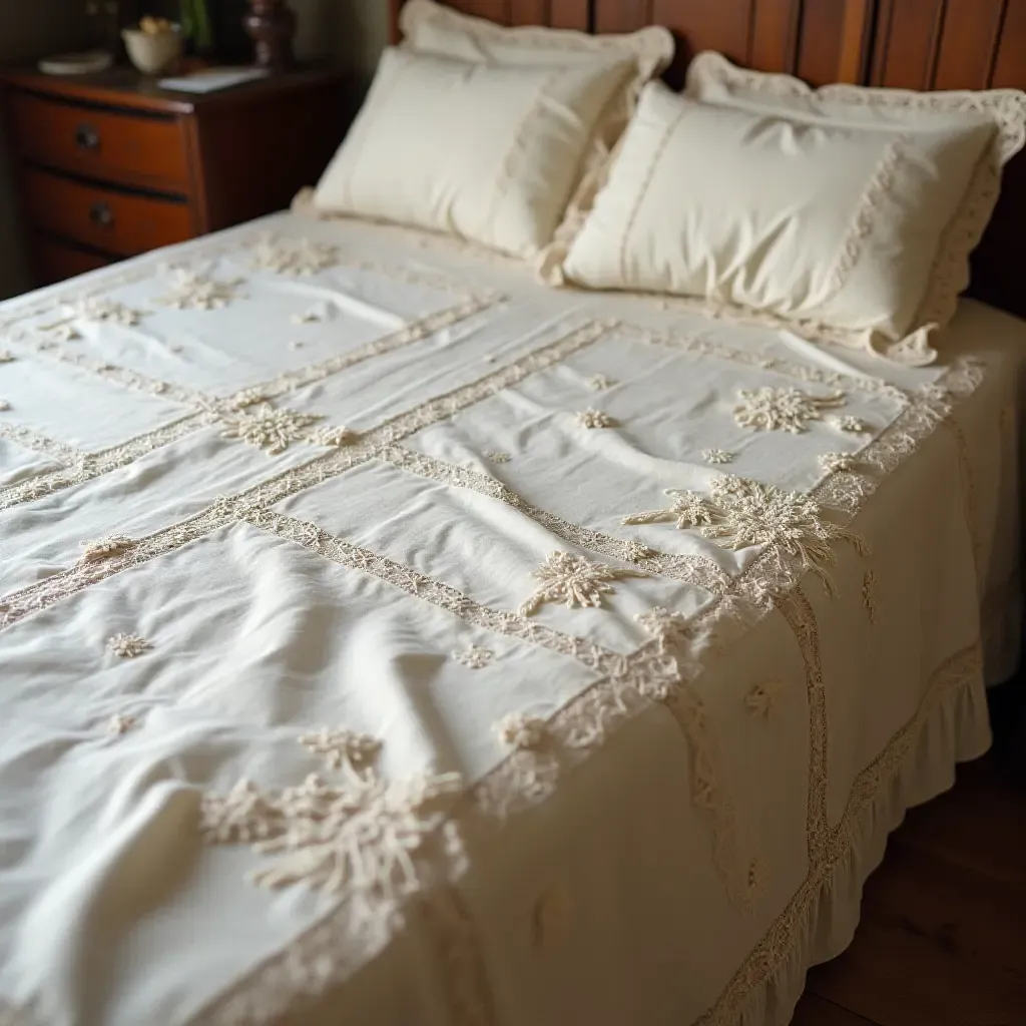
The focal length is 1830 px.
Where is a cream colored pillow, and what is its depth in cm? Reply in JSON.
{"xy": [781, 218], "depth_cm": 306.6}
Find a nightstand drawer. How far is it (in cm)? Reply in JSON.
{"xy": [100, 141], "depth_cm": 389.3}
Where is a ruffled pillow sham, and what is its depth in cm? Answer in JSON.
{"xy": [470, 146], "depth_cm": 345.1}
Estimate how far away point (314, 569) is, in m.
2.469
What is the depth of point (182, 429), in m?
2.811
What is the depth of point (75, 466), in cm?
269.9
